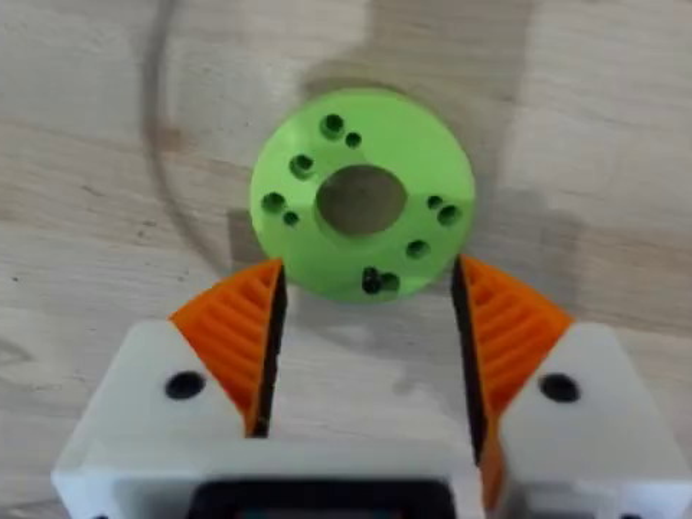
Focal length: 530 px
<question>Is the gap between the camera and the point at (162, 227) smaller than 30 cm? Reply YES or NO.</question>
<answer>YES</answer>
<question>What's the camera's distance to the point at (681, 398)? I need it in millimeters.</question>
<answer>~270 mm</answer>
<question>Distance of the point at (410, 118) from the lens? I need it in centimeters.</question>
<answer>~19.0 cm</answer>
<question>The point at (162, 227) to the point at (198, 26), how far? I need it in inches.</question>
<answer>~3.4 in</answer>
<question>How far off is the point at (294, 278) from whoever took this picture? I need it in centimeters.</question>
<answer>~22.2 cm</answer>
